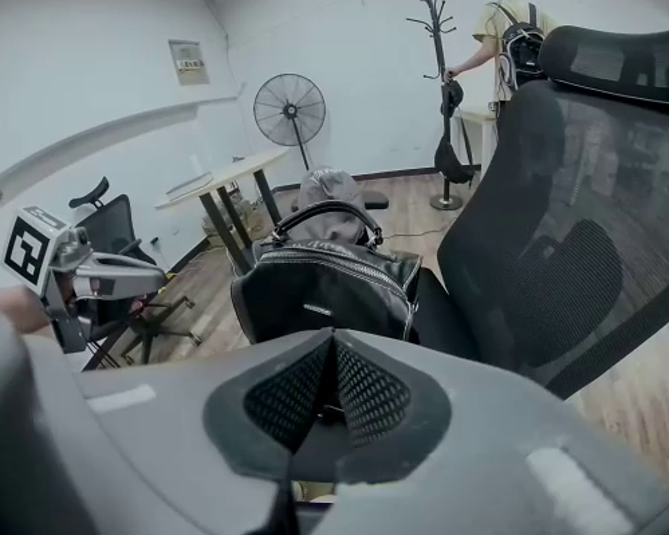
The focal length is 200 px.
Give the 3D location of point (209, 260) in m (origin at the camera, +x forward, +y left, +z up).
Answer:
(1.707, 1.152, 0.033)

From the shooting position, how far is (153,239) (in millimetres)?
1432

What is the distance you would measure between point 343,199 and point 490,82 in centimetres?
225.0

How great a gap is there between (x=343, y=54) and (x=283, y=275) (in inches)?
95.44

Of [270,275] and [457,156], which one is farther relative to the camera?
[457,156]

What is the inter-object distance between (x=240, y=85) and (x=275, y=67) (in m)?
0.544

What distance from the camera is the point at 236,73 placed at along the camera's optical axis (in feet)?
5.419

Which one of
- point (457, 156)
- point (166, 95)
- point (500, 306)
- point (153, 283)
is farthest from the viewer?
point (457, 156)

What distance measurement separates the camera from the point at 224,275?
1502 millimetres

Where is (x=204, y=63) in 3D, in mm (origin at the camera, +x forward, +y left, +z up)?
(1300, 1469, 2170)

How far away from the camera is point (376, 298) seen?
0.616ft

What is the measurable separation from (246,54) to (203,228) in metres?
2.150

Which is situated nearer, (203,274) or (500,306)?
(500,306)

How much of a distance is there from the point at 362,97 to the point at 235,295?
231.8 cm

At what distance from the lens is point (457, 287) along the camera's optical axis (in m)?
0.473

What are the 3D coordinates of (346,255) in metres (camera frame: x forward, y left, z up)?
(0.202, -0.012, 0.012)

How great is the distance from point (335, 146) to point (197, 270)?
1.970m

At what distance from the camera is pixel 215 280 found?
1.474 m

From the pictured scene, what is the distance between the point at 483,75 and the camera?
1.111 metres

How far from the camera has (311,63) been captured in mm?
1484

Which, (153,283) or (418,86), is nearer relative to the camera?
(153,283)

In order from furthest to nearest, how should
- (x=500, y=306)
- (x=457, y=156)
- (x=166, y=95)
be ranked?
(x=457, y=156)
(x=166, y=95)
(x=500, y=306)

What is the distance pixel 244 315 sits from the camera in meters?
0.249
